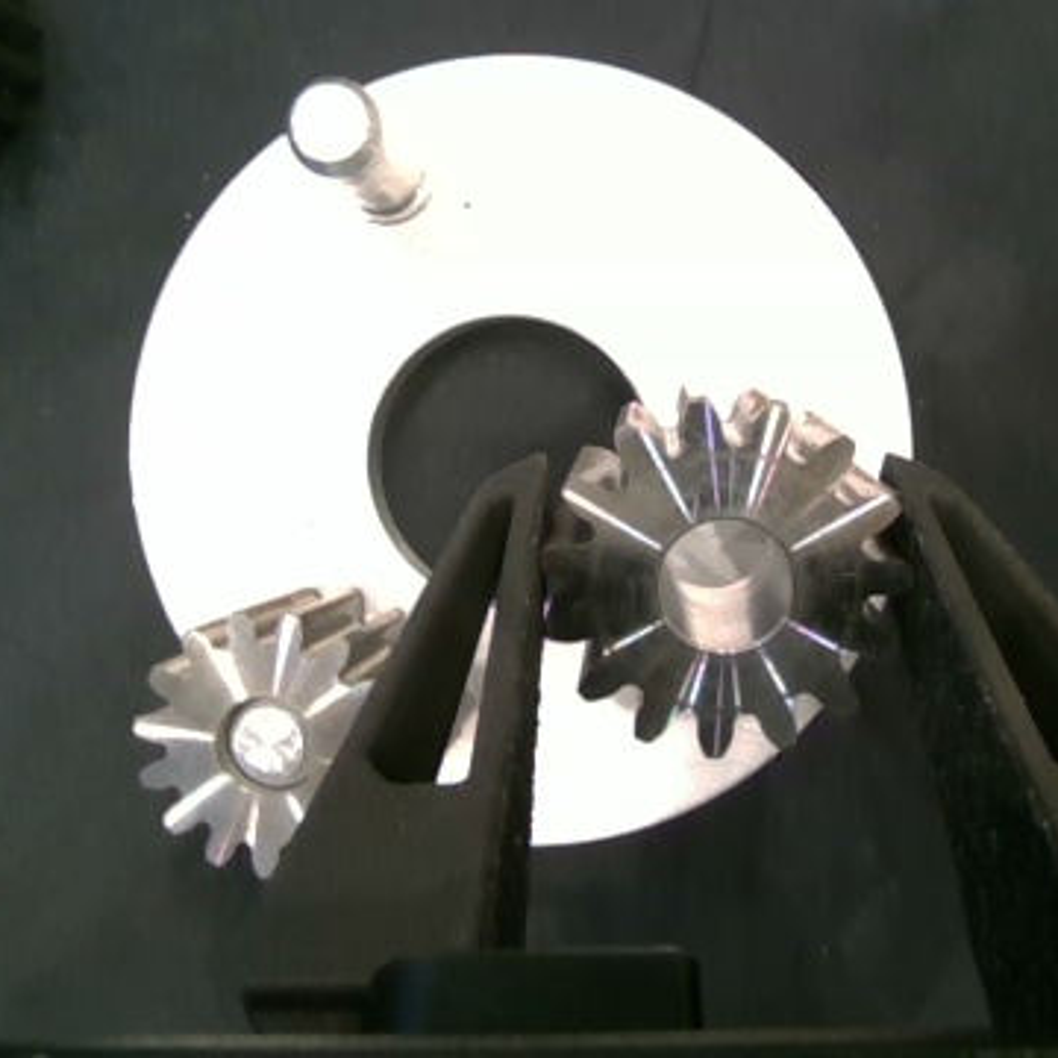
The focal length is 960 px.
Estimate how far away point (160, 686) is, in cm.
14.7
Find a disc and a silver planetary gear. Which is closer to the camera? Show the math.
Disc: pixel (615, 221), depth ≈ 15.9 cm
Silver planetary gear: pixel (715, 559), depth ≈ 10.5 cm
Depths: 10.5 < 15.9
Answer: silver planetary gear
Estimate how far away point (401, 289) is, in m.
0.16
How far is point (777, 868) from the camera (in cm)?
17.7
